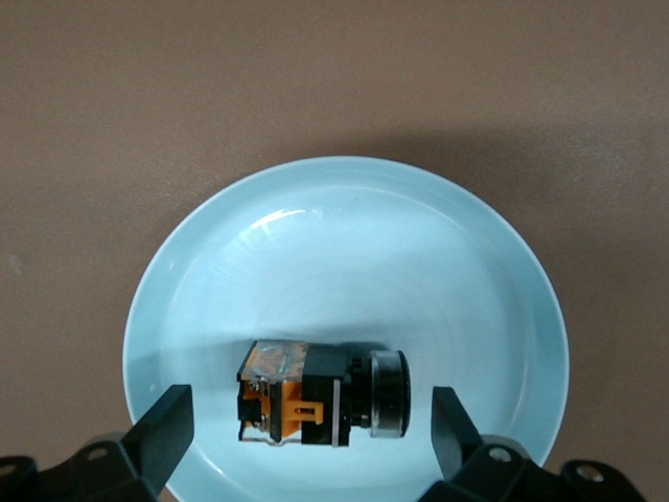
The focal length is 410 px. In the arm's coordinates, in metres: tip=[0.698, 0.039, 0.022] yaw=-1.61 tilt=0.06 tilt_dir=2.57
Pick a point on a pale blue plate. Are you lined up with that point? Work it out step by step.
Pale blue plate: pixel (332, 250)
Going straight down, the gripper lands at: (312, 408)
Offset right in the image ≈ 0.009 m
Offset up in the image ≈ 0.062 m
Image right, in the arm's axes = (cos(yaw), sin(yaw)) = (cos(-1.61), sin(-1.61)) = (-0.039, -0.999)
Image up, in the arm's axes = (-sin(yaw), cos(yaw)) = (0.999, -0.039)
Move = offset right × image right + offset up × image up = 0.009 × (-0.039, -0.999) + 0.062 × (0.999, -0.039) = (0.062, -0.011) m
Goal = tip + move = (0.698, 0.039) + (0.062, -0.011) = (0.760, 0.028) m
Length of the move = √(0.062² + (-0.011)²) = 0.063 m
Lined up (within 0.02 m)? 0.063 ≥ 0.02, so no
